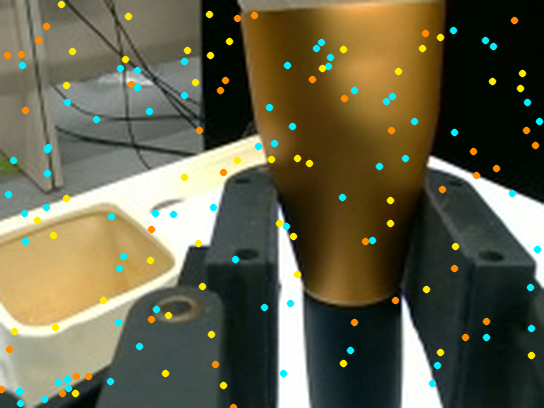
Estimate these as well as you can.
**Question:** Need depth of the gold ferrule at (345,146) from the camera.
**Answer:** 0.08 metres

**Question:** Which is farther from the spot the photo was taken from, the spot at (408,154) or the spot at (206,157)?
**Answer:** The spot at (206,157)

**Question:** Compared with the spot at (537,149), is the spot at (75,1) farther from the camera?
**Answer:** Yes

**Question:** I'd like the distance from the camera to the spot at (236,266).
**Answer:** 0.08 metres

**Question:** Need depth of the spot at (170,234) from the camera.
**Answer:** 0.48 metres

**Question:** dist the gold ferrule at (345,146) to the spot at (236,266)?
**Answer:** 0.02 metres

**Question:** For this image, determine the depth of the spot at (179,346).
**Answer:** 0.06 metres

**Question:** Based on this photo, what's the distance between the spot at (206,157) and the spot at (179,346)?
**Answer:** 0.59 metres

